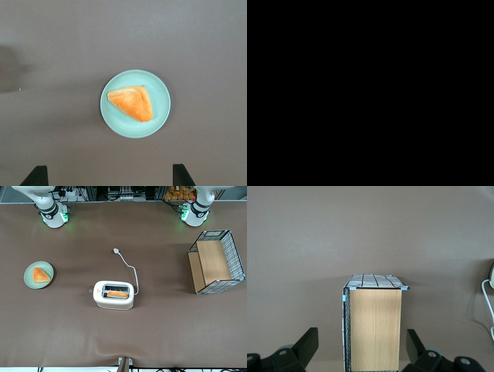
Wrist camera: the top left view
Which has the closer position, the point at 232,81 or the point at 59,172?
the point at 232,81

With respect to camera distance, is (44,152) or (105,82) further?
(44,152)

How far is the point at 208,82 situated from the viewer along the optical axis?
2.007 ft

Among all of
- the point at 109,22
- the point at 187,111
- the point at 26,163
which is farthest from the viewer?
the point at 26,163

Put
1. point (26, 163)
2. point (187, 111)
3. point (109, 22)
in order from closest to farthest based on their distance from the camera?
point (109, 22) → point (187, 111) → point (26, 163)

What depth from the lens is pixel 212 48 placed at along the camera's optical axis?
59.2 centimetres

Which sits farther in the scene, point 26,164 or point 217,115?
point 26,164

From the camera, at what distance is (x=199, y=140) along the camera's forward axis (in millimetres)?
651

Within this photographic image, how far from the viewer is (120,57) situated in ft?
1.98

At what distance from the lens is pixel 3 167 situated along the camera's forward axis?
683 millimetres

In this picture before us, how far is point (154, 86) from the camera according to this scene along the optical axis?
612 mm

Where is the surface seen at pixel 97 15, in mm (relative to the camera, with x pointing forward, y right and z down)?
(580, -71, -212)

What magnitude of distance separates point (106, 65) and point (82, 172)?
349 millimetres

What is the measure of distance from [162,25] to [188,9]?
0.267 feet

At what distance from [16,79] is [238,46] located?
64.7 centimetres

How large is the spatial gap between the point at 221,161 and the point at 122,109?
36.1 cm

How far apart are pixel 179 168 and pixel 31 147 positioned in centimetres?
63.7

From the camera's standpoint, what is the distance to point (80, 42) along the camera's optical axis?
0.60 meters

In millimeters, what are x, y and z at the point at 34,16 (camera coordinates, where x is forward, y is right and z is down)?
(584, -247, -212)

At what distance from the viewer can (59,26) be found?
0.59m

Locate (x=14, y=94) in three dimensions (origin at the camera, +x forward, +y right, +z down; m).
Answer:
(0.632, -0.323, 0.005)

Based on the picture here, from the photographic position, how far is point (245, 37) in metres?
0.58

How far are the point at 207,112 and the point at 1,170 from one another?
26.61 inches
